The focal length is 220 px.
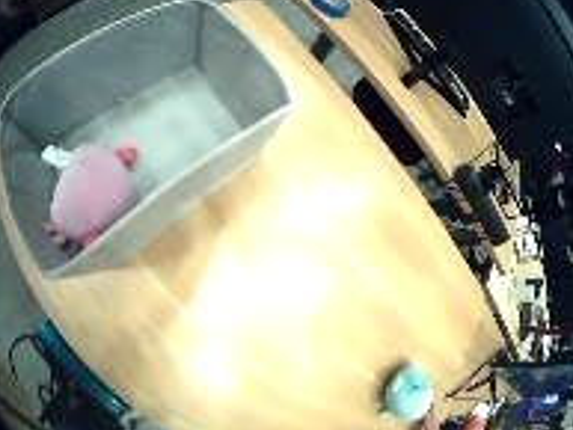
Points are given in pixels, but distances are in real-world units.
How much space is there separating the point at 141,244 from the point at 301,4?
25.48 inches

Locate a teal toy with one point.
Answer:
(408,392)

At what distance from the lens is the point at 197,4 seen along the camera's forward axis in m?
0.22

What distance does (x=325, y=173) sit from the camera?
431mm

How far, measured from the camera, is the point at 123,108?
30.7 centimetres

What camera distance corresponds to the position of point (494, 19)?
0.24 meters

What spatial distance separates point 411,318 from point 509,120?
60.2cm

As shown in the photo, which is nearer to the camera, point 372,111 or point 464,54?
point 464,54

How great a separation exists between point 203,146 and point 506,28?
73.5 centimetres

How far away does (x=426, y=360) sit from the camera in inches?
18.05

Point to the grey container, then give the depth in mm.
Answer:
[259,78], 274 mm

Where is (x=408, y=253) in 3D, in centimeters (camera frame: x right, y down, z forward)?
(27.8, 10.0, 47.5)

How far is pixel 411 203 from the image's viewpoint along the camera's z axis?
499 mm

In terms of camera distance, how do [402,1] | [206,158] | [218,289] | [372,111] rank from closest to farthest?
1. [206,158]
2. [218,289]
3. [402,1]
4. [372,111]

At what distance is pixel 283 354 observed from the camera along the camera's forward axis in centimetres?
36.5

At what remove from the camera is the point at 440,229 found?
0.53 m

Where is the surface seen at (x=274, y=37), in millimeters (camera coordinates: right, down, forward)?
(-45, -426, 433)

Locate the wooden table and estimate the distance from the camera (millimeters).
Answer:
[289, 286], 384 millimeters

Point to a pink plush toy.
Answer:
[93, 194]

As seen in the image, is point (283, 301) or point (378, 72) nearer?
point (283, 301)

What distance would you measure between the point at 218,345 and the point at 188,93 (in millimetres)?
424
